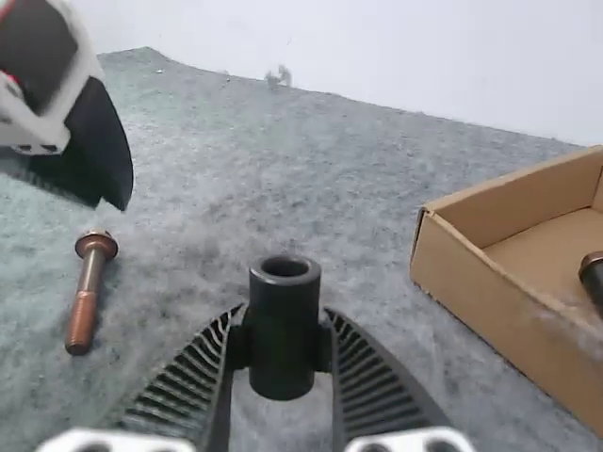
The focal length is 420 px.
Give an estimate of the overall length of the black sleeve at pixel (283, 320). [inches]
approximately 1.6 inches
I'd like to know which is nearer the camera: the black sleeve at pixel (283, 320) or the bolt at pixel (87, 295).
the black sleeve
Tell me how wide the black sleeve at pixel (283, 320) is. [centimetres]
approximately 2.0 centimetres
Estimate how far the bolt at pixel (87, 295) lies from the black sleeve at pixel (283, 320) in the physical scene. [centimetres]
approximately 12.4 centimetres
